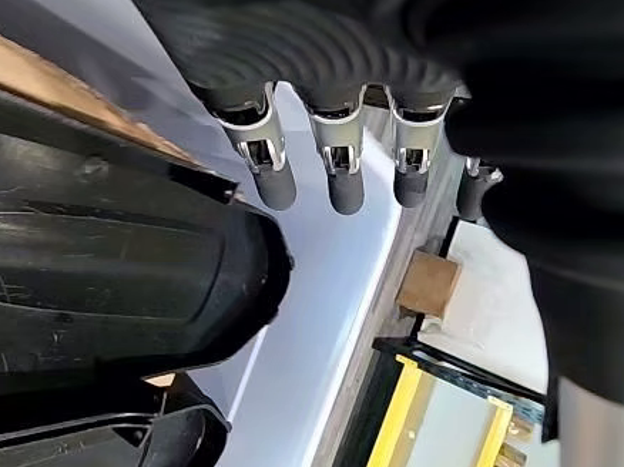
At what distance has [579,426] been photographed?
60 mm

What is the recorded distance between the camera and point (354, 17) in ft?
0.246

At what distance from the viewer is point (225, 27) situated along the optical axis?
0.280 ft

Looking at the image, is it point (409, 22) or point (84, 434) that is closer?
point (409, 22)

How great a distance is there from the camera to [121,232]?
0.910ft

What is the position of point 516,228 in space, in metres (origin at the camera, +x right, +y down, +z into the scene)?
(0.029, -0.001, 0.062)

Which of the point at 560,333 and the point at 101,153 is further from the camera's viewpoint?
the point at 101,153

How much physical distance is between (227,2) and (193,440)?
353 mm

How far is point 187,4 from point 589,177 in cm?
6.7

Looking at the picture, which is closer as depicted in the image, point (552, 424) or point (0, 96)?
point (552, 424)

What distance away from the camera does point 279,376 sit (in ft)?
1.314

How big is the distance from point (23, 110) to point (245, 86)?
6.11 inches

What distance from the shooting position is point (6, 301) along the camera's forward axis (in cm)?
24.1

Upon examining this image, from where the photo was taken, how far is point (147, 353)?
0.308 m

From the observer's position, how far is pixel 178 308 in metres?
0.319

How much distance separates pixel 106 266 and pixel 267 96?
0.615 feet

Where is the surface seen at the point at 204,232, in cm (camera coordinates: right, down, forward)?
(-7.2, 0.1, 31.8)

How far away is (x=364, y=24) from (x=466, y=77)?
2.1cm

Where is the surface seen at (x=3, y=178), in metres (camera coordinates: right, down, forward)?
(-0.138, -0.023, 0.228)

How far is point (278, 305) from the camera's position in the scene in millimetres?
376

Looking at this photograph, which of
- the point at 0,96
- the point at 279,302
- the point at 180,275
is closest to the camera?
the point at 0,96

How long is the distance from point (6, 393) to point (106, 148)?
0.454ft

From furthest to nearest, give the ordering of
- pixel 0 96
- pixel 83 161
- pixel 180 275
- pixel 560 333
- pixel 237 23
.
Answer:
pixel 180 275
pixel 83 161
pixel 0 96
pixel 237 23
pixel 560 333
